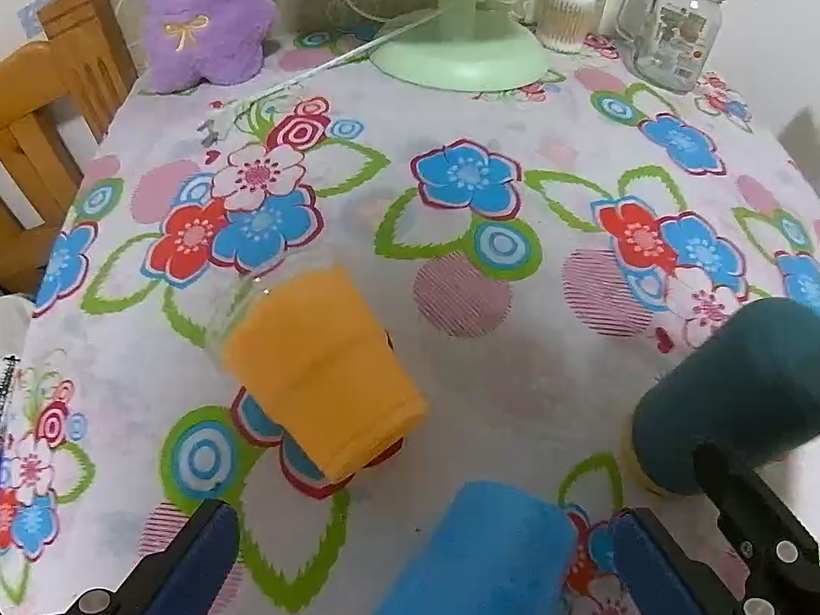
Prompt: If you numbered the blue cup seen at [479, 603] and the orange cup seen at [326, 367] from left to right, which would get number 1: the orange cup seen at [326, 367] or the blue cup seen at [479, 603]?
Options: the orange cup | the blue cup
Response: the orange cup

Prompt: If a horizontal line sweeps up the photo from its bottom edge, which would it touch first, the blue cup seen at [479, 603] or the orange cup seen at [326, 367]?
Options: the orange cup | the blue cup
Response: the blue cup

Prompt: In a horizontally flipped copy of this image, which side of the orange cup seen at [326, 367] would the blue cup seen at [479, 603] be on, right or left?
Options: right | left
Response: left

